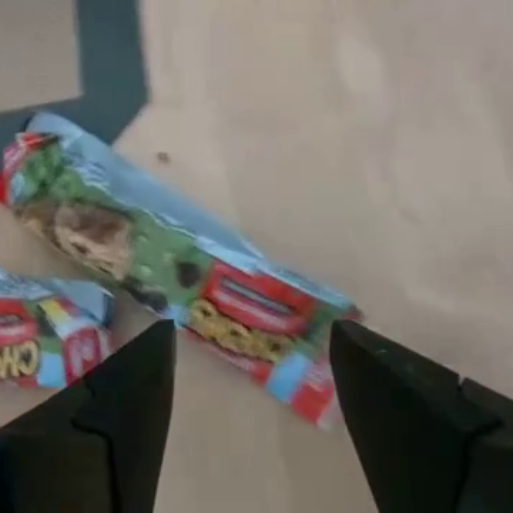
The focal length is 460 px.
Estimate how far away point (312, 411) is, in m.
0.145
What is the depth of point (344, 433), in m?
0.146
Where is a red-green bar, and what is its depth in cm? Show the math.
Pixel: (173, 264)
Opposite edges: (149, 306), (210, 216)
Size in the image = √((210 - 149)² + (306 - 216)²) = 109 px
Real size ≈ 3.4 cm
Distance = focal length × real size / size in the image = 460 × 3.4 / 109 = 14.3 cm
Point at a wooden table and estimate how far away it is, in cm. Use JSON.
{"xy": [436, 171], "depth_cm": 16.0}
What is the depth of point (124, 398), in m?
0.067
